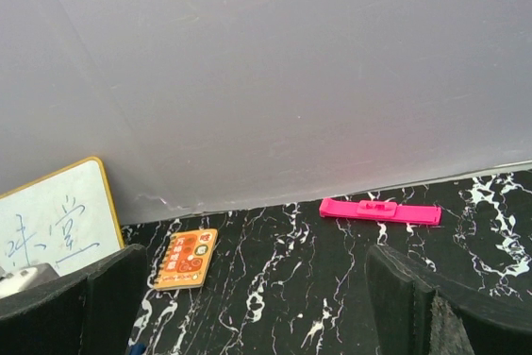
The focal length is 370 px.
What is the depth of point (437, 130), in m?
0.48
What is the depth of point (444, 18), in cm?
39.2
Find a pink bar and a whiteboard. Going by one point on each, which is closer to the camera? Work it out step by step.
Pink bar: pixel (381, 211), depth ≈ 49.1 cm
Whiteboard: pixel (58, 220), depth ≈ 59.3 cm
Compare the depths: 49.1 < 59.3
Answer: pink bar
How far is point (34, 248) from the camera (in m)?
0.59
